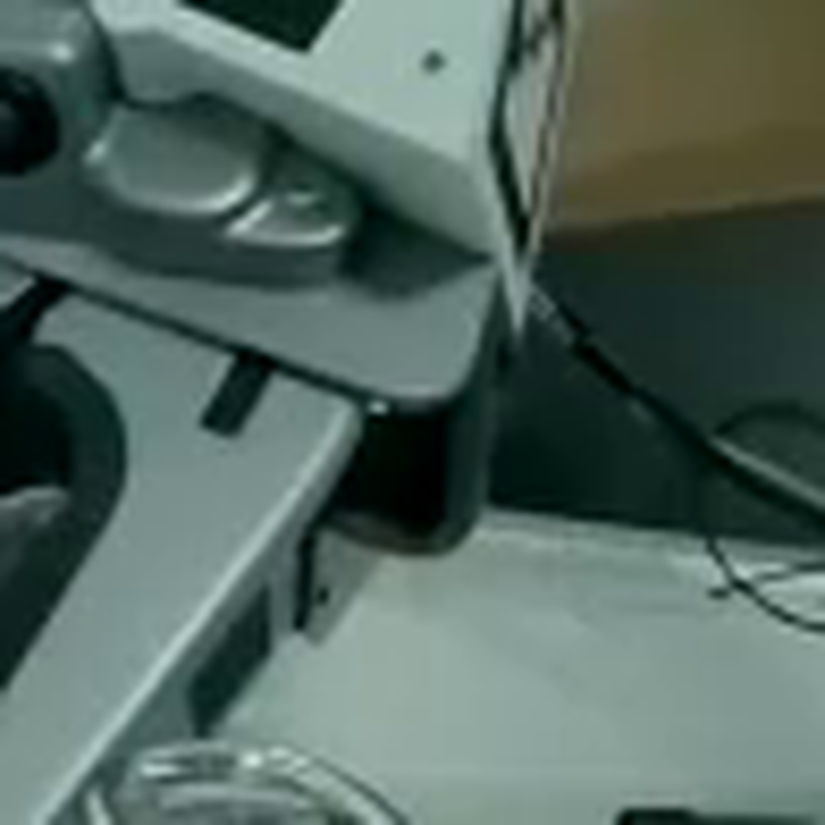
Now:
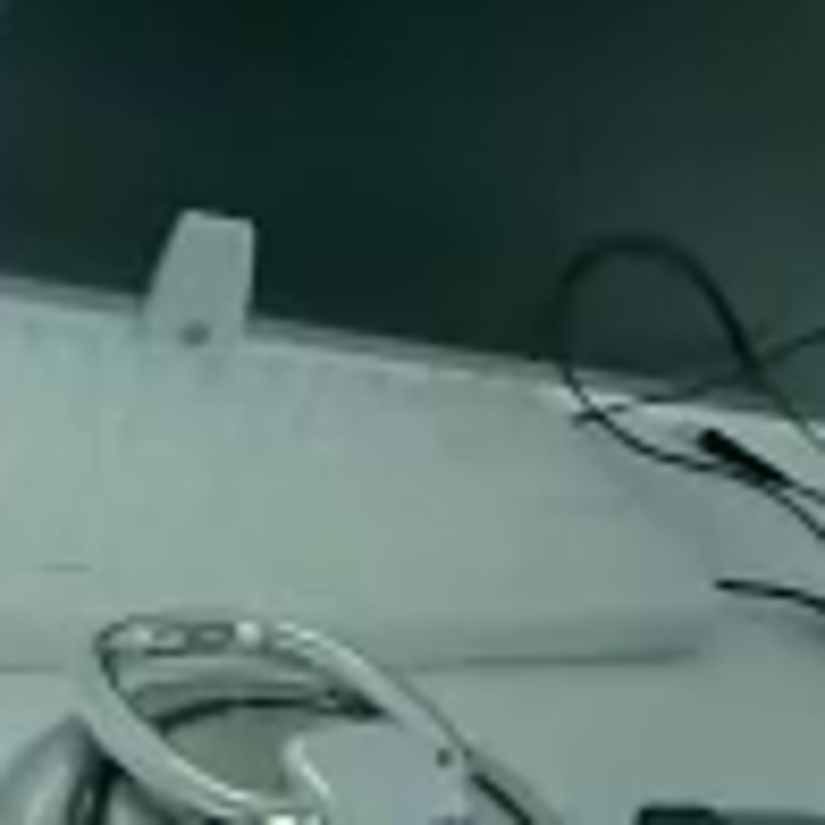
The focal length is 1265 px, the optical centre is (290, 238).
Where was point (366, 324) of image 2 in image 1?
[498, 497]
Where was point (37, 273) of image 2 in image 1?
hidden
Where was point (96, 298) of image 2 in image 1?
hidden
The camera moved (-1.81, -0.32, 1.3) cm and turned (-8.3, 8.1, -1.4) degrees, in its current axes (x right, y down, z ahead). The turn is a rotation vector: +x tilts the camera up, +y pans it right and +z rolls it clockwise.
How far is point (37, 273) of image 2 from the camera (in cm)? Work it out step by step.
Same point in image 1: hidden, so can't triangulate
Estimated depth ~ 51.4 cm
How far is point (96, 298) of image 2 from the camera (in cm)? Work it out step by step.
Same point in image 1: hidden, so can't triangulate
Estimated depth ~ 52.9 cm
